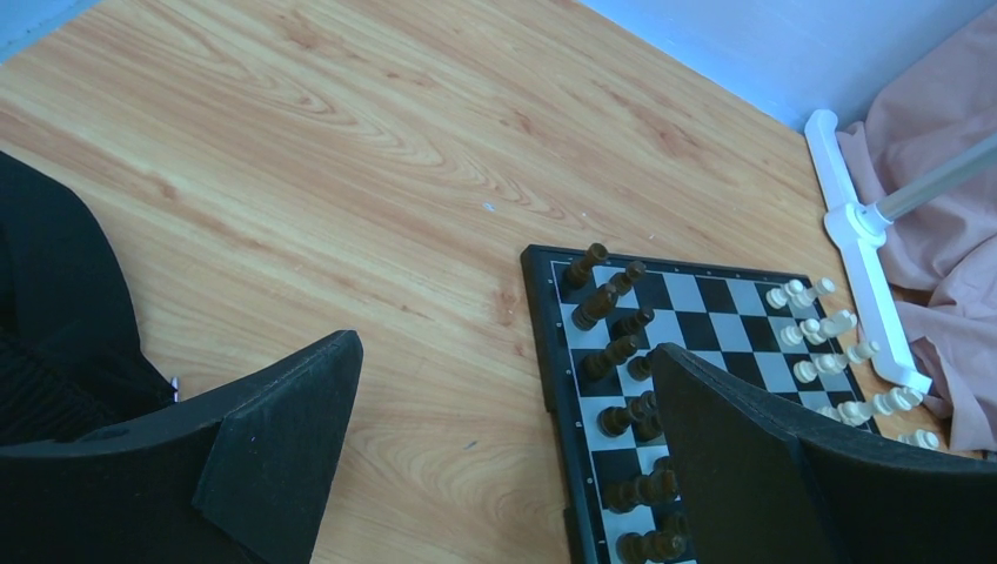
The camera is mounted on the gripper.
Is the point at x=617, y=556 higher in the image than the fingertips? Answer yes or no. No.
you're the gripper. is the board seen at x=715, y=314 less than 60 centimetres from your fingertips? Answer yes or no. Yes.
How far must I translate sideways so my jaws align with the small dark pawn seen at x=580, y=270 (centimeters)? Right by 4.6 centimetres.
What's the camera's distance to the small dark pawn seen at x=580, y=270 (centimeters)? Approx. 33.7 centimetres.
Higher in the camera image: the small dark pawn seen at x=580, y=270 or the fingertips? The small dark pawn seen at x=580, y=270.
